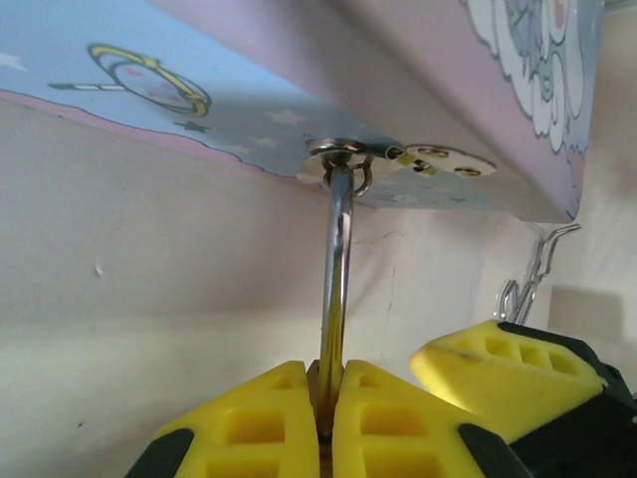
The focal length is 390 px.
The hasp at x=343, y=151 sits 5.6 cm from the gripper's fingertips.
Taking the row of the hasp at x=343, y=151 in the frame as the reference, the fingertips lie below it.
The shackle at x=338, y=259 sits 4.0 cm from the gripper's fingertips.
